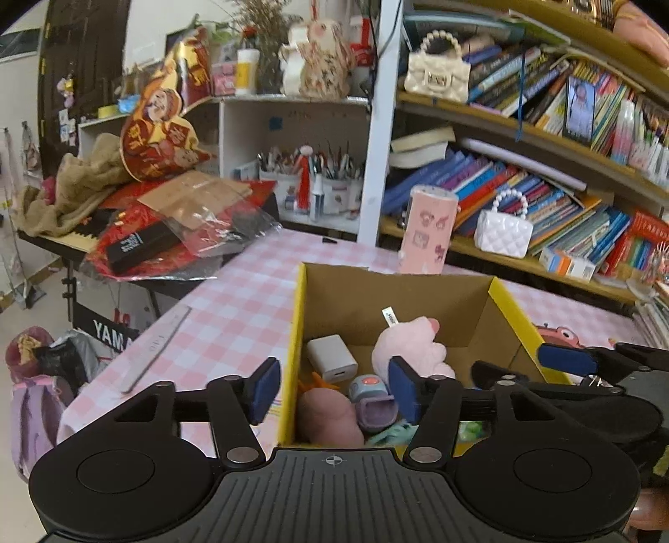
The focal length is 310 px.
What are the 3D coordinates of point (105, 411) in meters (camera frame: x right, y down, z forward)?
(-0.267, 0.143, 0.266)

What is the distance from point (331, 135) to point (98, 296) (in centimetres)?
109.5

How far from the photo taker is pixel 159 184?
730 millimetres

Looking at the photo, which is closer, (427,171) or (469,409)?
(469,409)

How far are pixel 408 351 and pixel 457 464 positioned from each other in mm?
260

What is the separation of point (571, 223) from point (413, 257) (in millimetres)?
443

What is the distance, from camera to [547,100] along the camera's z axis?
1.547 ft

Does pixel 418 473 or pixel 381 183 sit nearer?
pixel 418 473

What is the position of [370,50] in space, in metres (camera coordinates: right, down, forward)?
(0.077, -0.530, 0.544)

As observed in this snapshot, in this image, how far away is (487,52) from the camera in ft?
1.487

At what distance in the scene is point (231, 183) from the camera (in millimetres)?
693

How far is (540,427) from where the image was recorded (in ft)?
0.200

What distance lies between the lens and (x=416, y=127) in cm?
63.3

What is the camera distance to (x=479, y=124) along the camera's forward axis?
1.889 feet

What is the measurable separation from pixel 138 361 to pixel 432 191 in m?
0.532

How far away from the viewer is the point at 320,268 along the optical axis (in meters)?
0.344

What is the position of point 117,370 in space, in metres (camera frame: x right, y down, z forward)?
(-0.281, 0.106, 0.320)

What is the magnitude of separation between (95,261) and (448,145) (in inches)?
31.98

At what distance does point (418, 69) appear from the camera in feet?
1.566

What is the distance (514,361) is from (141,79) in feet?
4.506

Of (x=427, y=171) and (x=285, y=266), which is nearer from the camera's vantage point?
(x=285, y=266)

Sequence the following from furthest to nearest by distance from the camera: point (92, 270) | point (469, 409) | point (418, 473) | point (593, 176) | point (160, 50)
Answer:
point (160, 50) → point (593, 176) → point (92, 270) → point (469, 409) → point (418, 473)

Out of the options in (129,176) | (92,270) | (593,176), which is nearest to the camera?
(92,270)
